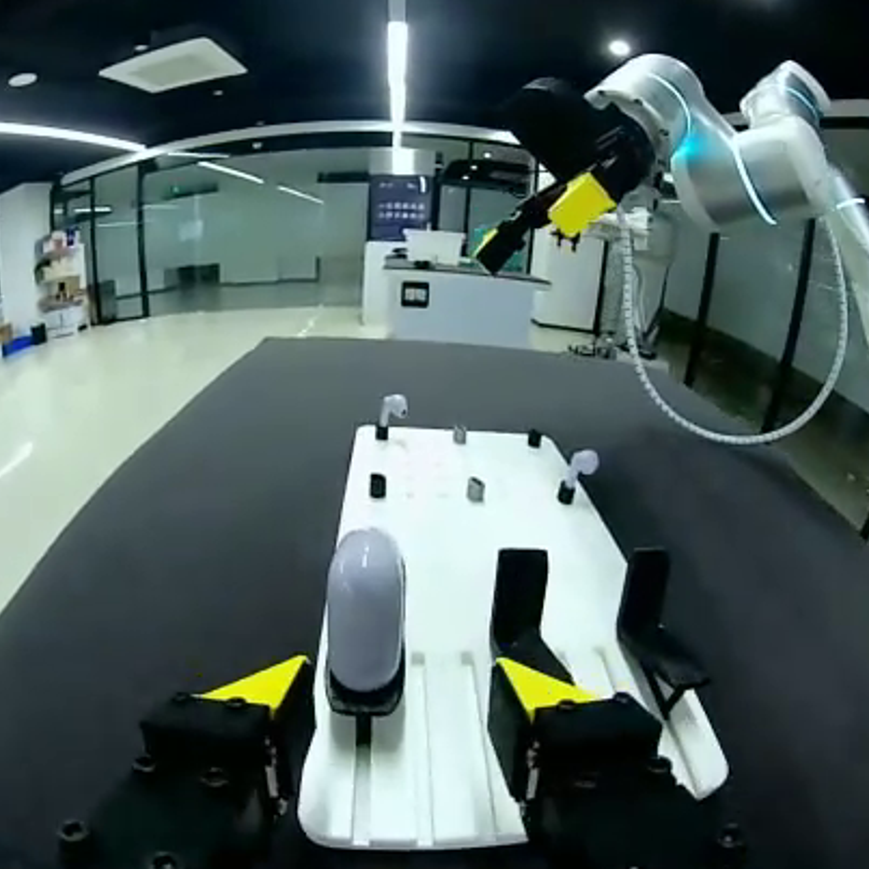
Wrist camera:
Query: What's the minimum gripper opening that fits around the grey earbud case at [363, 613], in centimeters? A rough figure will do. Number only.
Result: 2
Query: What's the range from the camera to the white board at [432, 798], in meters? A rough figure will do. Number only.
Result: 0.12
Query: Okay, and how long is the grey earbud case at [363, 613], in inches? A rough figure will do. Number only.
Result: 2
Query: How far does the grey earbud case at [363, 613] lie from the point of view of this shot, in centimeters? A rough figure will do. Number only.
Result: 13
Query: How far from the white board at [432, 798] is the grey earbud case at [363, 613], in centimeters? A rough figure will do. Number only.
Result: 7
